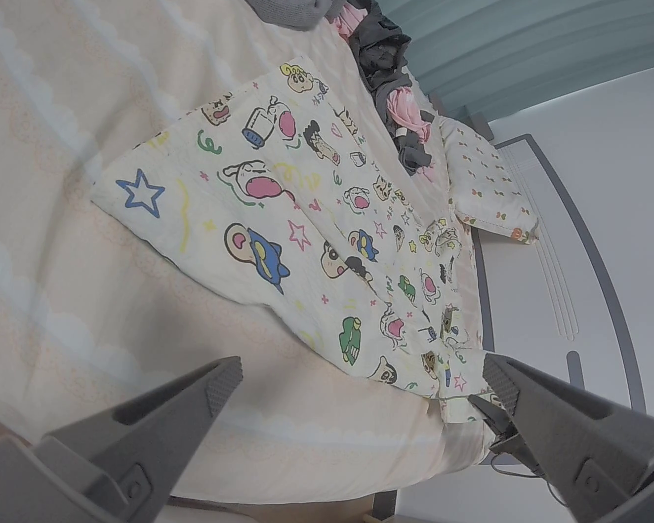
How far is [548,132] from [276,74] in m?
1.503

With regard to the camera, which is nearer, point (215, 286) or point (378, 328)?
point (215, 286)

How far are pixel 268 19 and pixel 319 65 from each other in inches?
4.24

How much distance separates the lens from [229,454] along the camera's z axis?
0.140m

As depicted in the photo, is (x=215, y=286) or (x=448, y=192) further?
(x=448, y=192)

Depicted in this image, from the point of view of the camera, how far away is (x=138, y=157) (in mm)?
125

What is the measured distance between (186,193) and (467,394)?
16.10 inches

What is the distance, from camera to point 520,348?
64.9 cm

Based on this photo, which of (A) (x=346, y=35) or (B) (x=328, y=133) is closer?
(B) (x=328, y=133)

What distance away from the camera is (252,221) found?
7.24 inches

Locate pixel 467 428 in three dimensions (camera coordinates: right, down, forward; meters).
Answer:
(0.290, 0.375, 0.456)

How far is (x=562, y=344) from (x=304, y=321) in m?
0.825

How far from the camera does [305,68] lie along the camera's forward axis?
10.85 inches

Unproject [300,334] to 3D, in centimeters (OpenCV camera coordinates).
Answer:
(-2.1, 5.5, 19.4)

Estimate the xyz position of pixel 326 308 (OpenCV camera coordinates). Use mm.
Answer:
(-1, 40, 220)

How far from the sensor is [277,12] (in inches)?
9.68

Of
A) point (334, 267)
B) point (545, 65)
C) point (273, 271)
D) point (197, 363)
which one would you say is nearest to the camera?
point (197, 363)

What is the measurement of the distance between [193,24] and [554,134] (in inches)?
61.91

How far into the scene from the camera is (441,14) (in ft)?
2.891

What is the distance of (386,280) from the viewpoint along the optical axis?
0.301 meters

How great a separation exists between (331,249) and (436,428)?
33.7 cm

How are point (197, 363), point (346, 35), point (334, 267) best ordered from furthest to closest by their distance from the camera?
point (346, 35), point (334, 267), point (197, 363)

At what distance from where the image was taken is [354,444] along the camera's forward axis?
217mm
